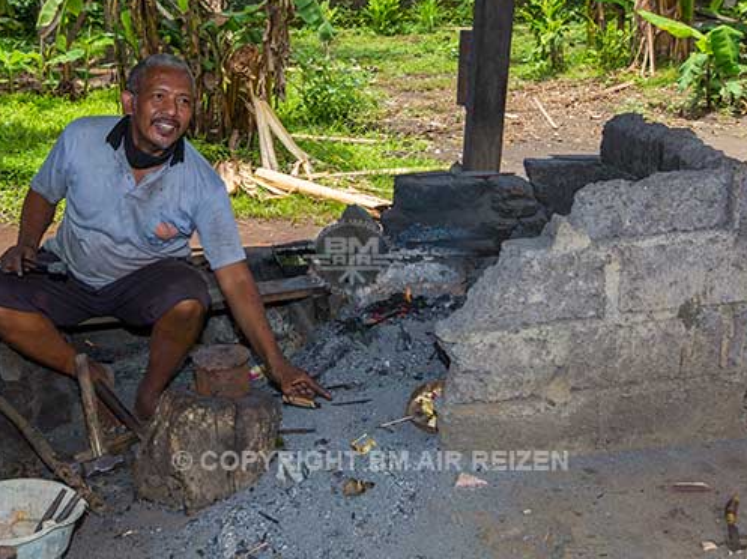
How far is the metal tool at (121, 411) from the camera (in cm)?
377.0
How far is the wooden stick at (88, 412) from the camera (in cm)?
361.3
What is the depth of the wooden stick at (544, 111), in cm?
1015.6
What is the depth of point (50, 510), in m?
3.12
